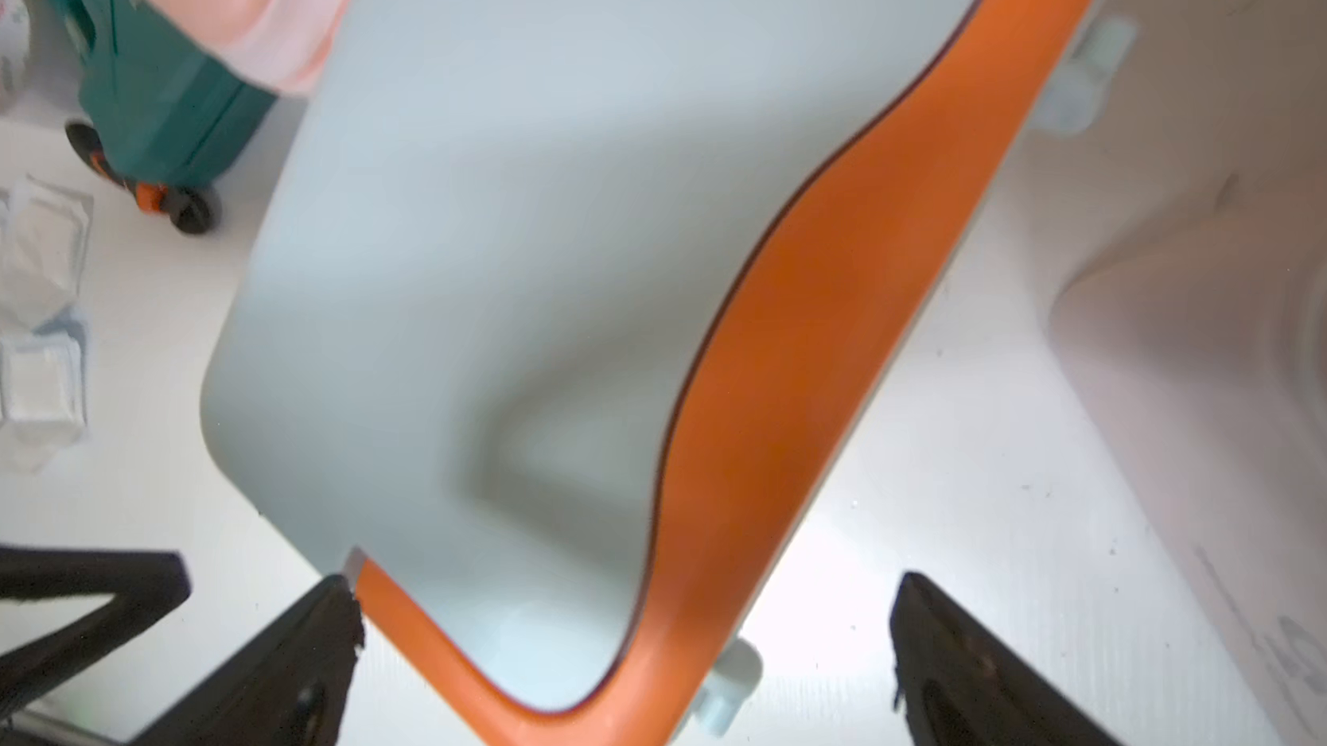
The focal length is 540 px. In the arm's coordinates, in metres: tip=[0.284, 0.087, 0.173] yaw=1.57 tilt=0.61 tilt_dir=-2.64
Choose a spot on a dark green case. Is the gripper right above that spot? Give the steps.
Dark green case: pixel (153, 83)
Going straight down, the gripper lands at: (633, 585)
Gap right in the image ≈ -0.319 m
Gap up in the image ≈ 0.179 m
Image right, in the arm's axes = (cos(yaw), sin(yaw)) = (cos(1.57), sin(1.57)) = (0.001, 1.000)
Image up, in the arm's axes = (-sin(yaw), cos(yaw)) = (-1.000, 0.001)
Move = gap right × image right + gap up × image up = -0.319 × (0.001, 1.000) + 0.179 × (-1.000, 0.001) = (-0.179, -0.319) m
New position = tip + move = (0.284, 0.087) + (-0.179, -0.319) = (0.105, -0.232) m
Length of the move = √((-0.179)² + (-0.319)²) = 0.366 m
Lined up (within 0.02 m)? 0.366 ≥ 0.02, so no
